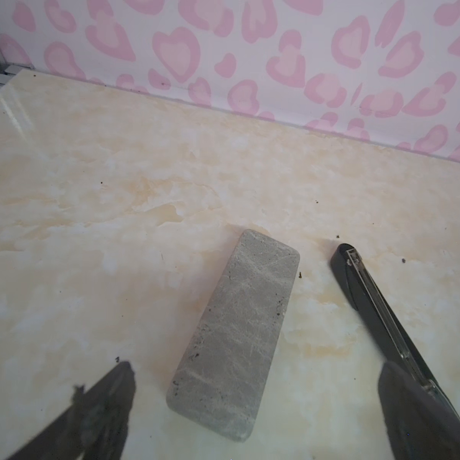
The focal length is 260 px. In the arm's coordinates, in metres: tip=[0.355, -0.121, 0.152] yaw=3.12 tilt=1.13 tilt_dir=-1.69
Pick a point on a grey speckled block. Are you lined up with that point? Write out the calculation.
Grey speckled block: at (218, 382)
Going straight down, the gripper lands at: (217, 408)
Gap right in the picture ≈ 0.000 m
Gap up in the picture ≈ 0.015 m
Picture right, in the arm's axes = (cos(yaw), sin(yaw)) = (cos(3.12), sin(3.12)) = (-1.000, 0.022)
Picture up, in the arm's axes = (-sin(yaw), cos(yaw)) = (-0.022, -1.000)
Move = gap right × picture right + gap up × picture up = 0.000 × (-1.000, 0.022) + 0.015 × (-0.022, -1.000) = (0.000, -0.015) m
New position = tip + move = (0.355, -0.121) + (0.000, -0.015) = (0.355, -0.136) m
Distance to move = √(0.000² + (-0.015)²) = 0.015 m
Lined up (within 0.02 m)? 0.015 < 0.02, so yes
